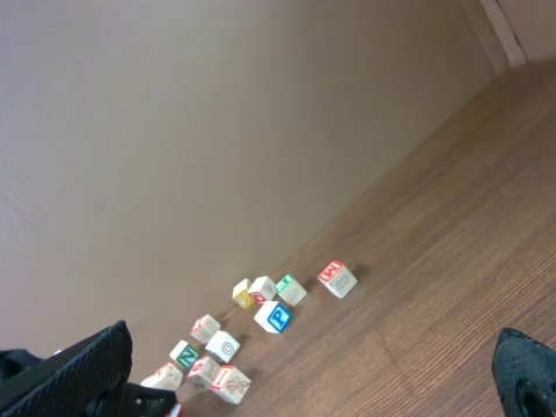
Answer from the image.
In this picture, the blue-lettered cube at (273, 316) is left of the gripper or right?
left

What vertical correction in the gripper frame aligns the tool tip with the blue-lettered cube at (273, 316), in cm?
down 26.1

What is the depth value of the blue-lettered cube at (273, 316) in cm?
48.9

